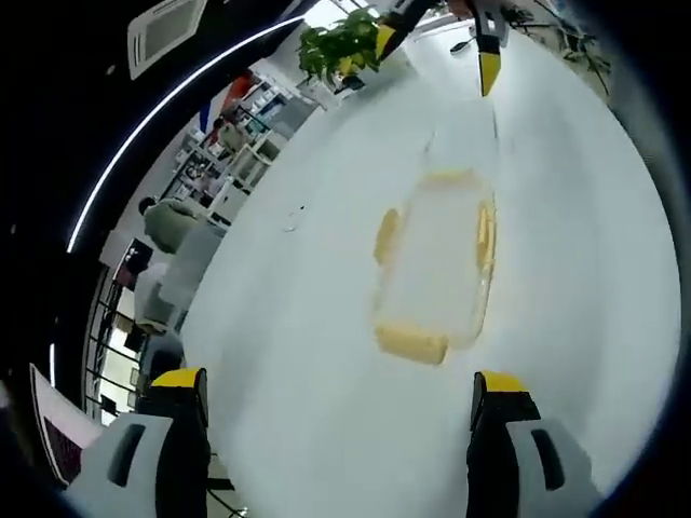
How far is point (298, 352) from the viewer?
0.869ft

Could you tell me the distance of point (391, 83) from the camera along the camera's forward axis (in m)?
0.55

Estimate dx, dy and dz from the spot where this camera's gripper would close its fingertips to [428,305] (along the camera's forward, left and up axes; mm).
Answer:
(63, -77, 17)

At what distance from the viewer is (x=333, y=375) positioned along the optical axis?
0.22m

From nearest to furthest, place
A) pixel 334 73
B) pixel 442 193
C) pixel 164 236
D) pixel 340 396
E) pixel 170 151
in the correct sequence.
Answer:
1. pixel 340 396
2. pixel 442 193
3. pixel 334 73
4. pixel 164 236
5. pixel 170 151

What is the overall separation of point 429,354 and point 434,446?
78 millimetres

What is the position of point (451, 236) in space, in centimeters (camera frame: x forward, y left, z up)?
(20.2, -10.6, 2.9)

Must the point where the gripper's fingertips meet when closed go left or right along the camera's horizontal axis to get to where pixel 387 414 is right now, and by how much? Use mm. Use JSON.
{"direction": "right", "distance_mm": 40}

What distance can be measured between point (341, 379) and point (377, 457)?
0.287 feet

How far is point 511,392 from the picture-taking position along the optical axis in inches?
2.62

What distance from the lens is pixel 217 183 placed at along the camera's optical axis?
419.7 centimetres

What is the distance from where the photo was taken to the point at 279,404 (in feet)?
0.79

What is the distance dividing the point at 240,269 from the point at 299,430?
1.426ft

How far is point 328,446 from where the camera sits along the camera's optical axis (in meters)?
0.17

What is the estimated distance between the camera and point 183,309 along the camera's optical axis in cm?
95.8

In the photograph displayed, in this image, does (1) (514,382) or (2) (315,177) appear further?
(2) (315,177)

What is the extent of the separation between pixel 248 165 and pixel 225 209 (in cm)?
69.7

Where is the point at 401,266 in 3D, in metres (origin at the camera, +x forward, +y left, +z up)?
(0.228, -0.060, 0.001)

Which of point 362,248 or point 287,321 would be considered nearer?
point 362,248

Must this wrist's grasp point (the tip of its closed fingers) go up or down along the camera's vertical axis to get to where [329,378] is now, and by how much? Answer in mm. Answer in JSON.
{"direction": "down", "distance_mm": 64}

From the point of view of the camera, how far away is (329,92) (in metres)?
0.76

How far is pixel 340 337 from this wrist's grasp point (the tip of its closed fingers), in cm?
11.3

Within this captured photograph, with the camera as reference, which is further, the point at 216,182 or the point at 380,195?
the point at 216,182

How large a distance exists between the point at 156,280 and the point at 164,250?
64.5cm

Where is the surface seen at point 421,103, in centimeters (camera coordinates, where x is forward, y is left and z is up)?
(36.6, -16.6, 34.3)

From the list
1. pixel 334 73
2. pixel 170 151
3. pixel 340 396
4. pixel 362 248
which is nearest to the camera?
pixel 340 396

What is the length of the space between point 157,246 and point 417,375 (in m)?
2.79
